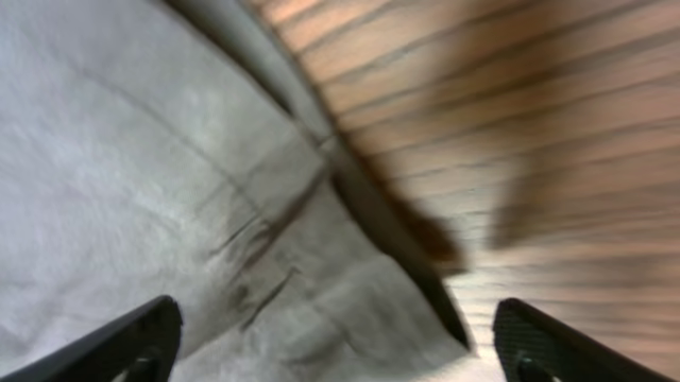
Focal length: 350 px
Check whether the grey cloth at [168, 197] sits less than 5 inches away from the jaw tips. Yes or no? Yes.
